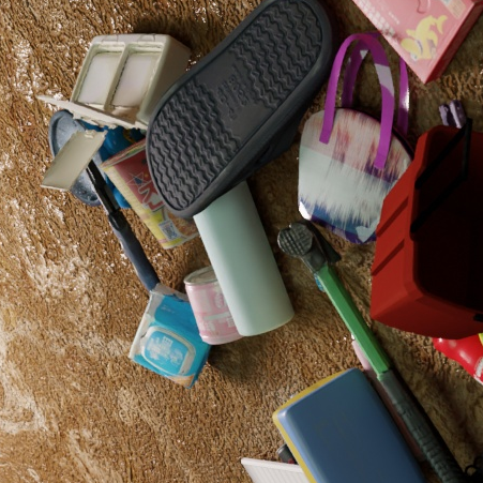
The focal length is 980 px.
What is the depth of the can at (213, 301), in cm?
111.7
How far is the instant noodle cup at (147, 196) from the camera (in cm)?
107.8
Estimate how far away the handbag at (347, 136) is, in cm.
84.9
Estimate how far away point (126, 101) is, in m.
0.96
